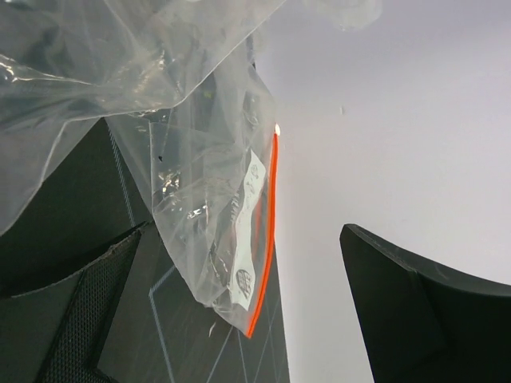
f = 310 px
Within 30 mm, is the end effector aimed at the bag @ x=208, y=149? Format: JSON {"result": false}
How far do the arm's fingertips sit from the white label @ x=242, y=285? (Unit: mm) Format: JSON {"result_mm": 134}
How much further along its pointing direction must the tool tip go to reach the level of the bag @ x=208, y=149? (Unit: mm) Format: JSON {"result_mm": 90}
